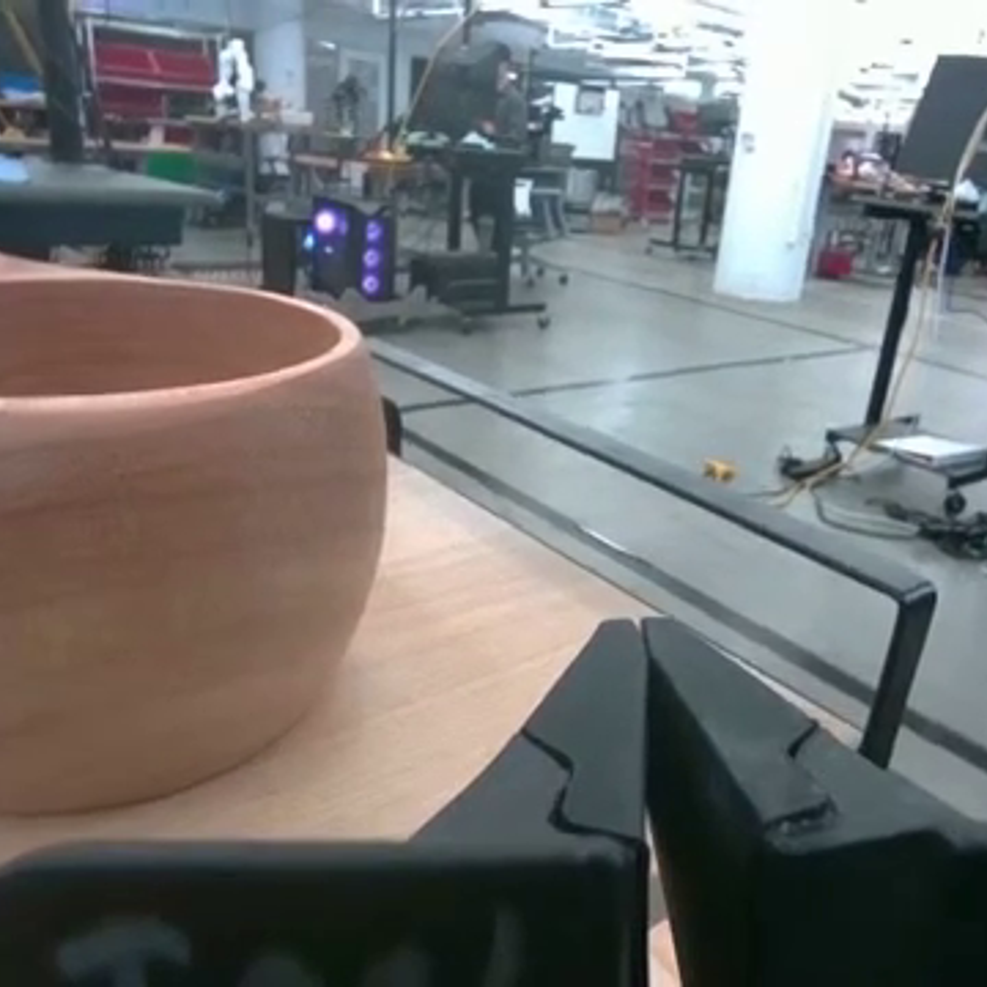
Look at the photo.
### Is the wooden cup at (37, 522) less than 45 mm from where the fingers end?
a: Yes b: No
b

